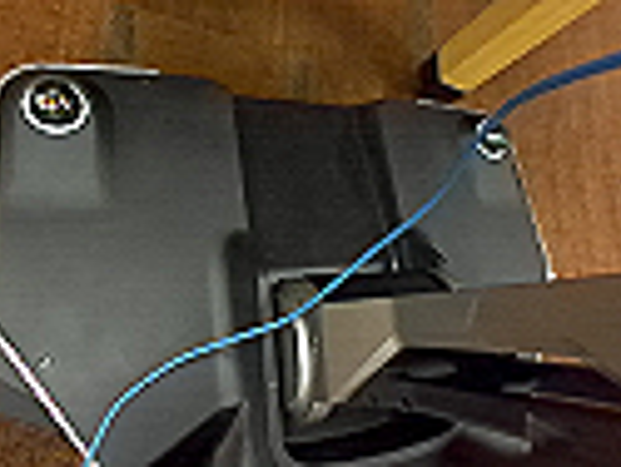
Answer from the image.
From the camera, how far is the point at x=141, y=444?
37.0 centimeters
Please tell me the depth of the point at x=444, y=146 as seen from the camera.
60.9 centimeters
Need the closer of the point at x=211, y=389 and the point at x=290, y=96 to the camera.
the point at x=211, y=389
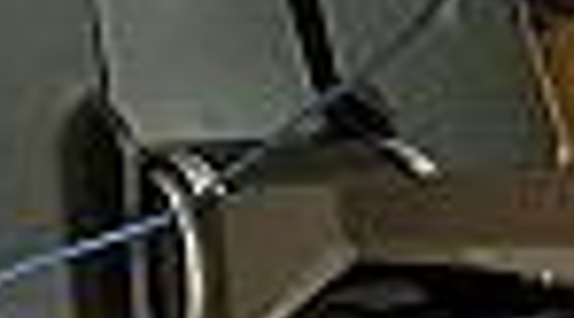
From the camera, how far is the point at x=127, y=50?
49.0 centimeters
Please tell me the depth of the point at x=19, y=143 as seen from the camera.
41.8 centimeters
Need the closer of the point at x=391, y=11 and the point at x=182, y=259 to the camera.
the point at x=182, y=259
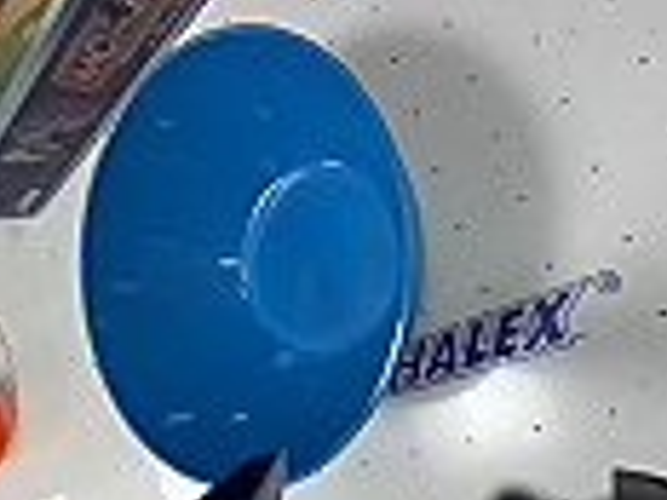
From the camera, how far is the round bright blue plastic bowl at x=250, y=261?
24.9 centimeters
Please tell me the depth of the point at x=255, y=89 as seen from the camera.
20.5 centimeters
Need the closer of the point at x=382, y=439 and the point at x=8, y=468 to the camera.
the point at x=382, y=439
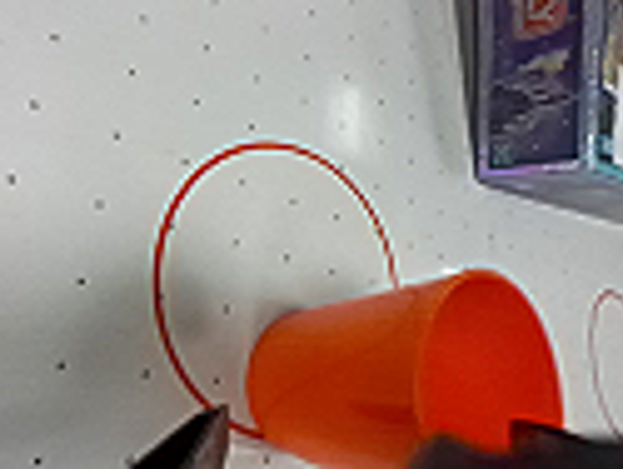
From the camera, how far is the orange bowl at x=411, y=376?
9.9 centimeters
Please tell me the depth of the point at x=256, y=207 as seen from the camera.
17.5 centimeters
Need the closer of the point at x=226, y=321 and the point at x=72, y=336 to the camera.
the point at x=72, y=336
